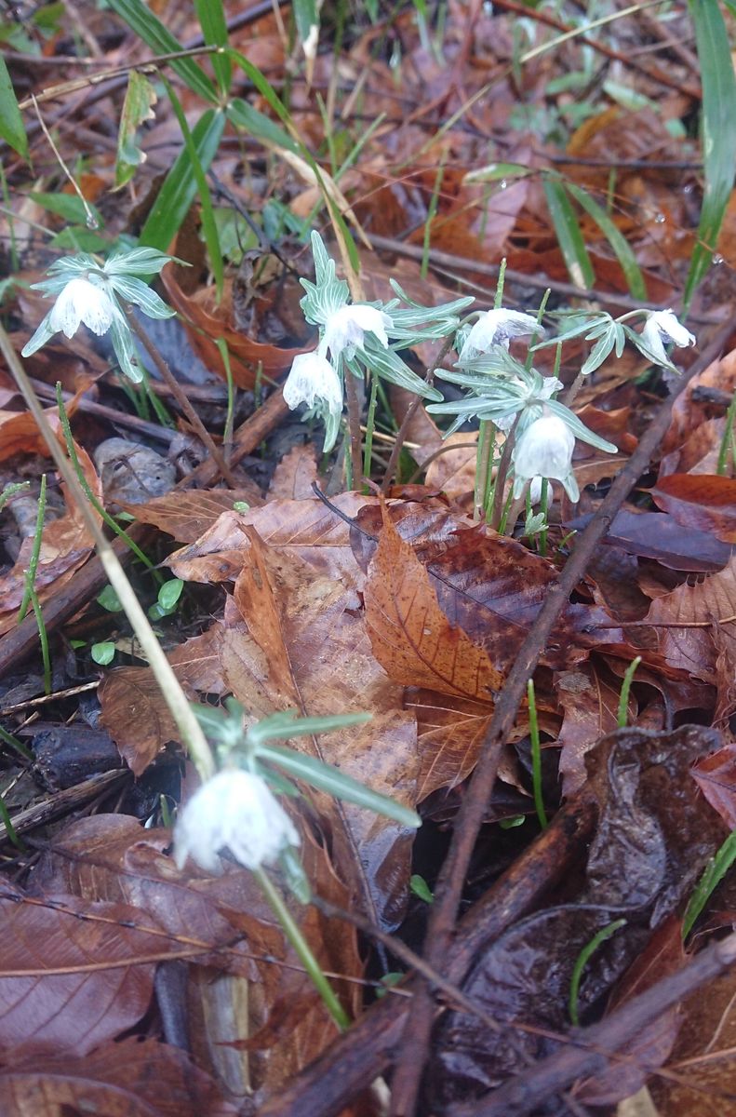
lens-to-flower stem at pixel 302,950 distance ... 9.2 inches
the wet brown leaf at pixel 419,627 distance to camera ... 11.8 inches
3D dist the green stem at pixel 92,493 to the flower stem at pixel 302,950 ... 6.8 inches
